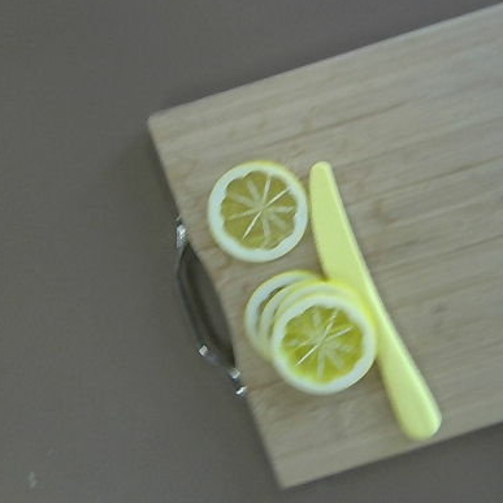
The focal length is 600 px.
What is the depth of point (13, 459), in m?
0.378
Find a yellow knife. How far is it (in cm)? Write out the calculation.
Location: (412, 402)
Endpoints: (309, 179), (424, 438)
Size in pixels = sqrt((424 - 309)**2 + (438 - 179)**2) = 283 px
True size ~ 16.6 cm
Depth = focal length * true size / size in pixels = 600 * 16.6 / 283 = 35.2 cm
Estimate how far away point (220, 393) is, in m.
0.374
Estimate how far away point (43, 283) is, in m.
0.373
